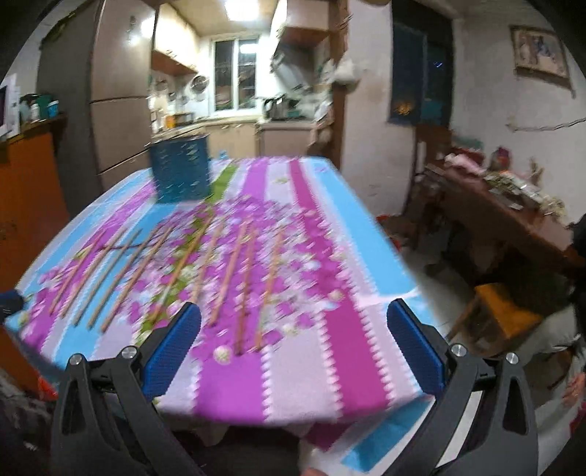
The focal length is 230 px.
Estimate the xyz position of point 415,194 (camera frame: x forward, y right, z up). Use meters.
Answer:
(1.716, 1.047, 0.409)

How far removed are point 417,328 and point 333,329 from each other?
145 millimetres

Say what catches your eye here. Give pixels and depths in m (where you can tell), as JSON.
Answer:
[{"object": "chopsticks", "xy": [230, 271], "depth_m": 0.284}, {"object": "holder", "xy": [181, 170], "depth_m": 0.421}, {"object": "cluttered wooden side table", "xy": [513, 216]}, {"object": "yellow stool", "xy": [502, 314]}]

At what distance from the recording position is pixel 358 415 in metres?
0.143

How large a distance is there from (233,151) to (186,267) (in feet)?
10.363

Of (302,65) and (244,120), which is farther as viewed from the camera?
(244,120)

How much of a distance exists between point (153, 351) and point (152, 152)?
0.472m

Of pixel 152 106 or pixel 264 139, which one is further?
pixel 152 106

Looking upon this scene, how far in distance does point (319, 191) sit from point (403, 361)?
0.413m

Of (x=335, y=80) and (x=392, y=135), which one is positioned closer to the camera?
(x=335, y=80)

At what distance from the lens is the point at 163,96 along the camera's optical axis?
2195 mm

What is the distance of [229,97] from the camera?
302.4 centimetres

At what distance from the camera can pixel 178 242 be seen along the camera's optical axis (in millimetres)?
333

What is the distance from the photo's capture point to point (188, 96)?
271.7 cm

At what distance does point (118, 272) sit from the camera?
0.263 metres

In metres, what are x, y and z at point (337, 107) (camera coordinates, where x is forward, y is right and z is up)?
(1.387, 0.312, 0.965)

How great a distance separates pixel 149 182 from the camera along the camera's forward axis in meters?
0.596

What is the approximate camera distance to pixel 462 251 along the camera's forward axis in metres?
1.259
